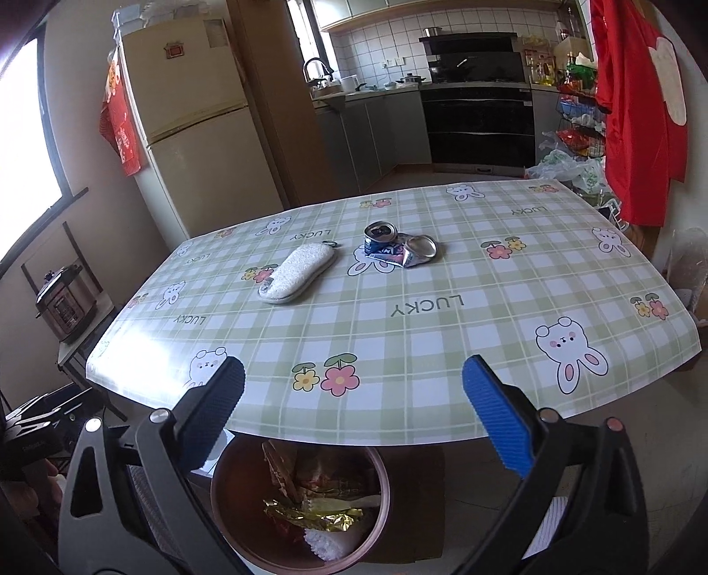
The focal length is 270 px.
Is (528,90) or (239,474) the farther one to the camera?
(528,90)

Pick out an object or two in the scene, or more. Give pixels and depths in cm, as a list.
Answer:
- sponge [296,276]: 42.5 cm
- can [398,247]: 44.3 cm
- bin [225,491]: 28.7 cm

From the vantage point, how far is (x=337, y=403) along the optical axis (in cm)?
26.0

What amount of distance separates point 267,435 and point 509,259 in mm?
401

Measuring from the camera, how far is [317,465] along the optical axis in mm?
334

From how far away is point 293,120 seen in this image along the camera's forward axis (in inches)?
43.00

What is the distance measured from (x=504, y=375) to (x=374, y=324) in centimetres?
16.7

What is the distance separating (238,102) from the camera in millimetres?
874

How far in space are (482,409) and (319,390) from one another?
22.1 centimetres

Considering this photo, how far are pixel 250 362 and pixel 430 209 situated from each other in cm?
45.5

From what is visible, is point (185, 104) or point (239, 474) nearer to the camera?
point (239, 474)

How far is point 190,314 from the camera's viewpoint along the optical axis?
456 mm

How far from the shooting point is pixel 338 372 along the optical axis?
0.293m

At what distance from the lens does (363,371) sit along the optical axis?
0.286m

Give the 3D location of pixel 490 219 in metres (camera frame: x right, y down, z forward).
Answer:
(0.262, -0.123, 0.468)

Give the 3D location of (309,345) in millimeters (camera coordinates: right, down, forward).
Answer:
(-57, 78, 333)

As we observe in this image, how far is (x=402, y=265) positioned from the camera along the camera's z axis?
16.15 inches

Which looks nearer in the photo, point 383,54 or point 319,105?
point 319,105
